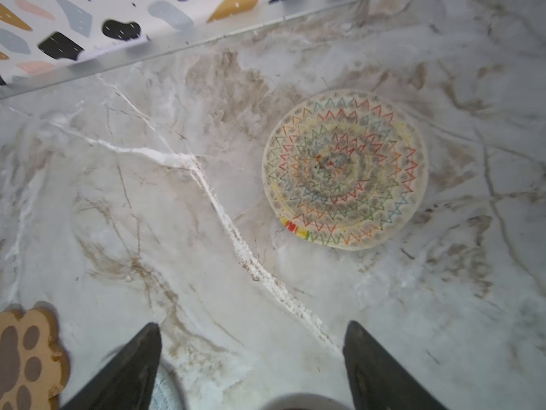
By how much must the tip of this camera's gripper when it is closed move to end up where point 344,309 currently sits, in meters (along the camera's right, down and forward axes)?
(0.055, 0.013, 0.060)

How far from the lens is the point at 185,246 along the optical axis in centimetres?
18.8

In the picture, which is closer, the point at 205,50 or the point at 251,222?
the point at 251,222

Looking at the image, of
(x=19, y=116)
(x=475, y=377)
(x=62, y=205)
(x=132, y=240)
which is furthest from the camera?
(x=19, y=116)

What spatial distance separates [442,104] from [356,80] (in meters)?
0.057

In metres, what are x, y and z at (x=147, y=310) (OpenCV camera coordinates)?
(-0.107, 0.084, 0.187)

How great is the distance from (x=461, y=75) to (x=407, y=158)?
0.208ft

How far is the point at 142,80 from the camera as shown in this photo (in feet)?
0.754

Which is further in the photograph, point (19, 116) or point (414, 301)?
point (19, 116)

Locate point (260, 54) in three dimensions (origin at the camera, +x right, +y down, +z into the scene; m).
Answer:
(-0.012, -0.123, 0.200)

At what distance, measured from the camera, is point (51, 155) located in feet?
0.812

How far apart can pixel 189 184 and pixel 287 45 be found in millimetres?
138

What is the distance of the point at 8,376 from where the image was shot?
20.4 cm

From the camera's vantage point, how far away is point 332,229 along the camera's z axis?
0.158 metres

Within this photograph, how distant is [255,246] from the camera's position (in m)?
0.175

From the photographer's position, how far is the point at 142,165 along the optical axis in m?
0.212

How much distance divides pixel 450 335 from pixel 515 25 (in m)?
0.182

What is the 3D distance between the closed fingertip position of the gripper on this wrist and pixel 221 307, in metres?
0.087

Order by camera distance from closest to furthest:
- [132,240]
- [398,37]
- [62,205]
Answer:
[398,37]
[132,240]
[62,205]

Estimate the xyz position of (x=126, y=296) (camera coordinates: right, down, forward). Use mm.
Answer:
(-131, 76, 194)

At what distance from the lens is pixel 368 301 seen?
0.500 ft

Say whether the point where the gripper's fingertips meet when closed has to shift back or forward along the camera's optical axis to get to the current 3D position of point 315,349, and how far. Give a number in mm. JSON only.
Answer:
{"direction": "forward", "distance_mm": 60}

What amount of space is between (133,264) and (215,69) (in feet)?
0.600

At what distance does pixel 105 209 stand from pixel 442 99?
29.1cm

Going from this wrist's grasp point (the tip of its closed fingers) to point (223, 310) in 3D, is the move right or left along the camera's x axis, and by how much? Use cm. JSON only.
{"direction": "left", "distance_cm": 2.8}

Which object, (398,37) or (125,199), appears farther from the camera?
(125,199)

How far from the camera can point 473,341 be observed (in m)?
0.138
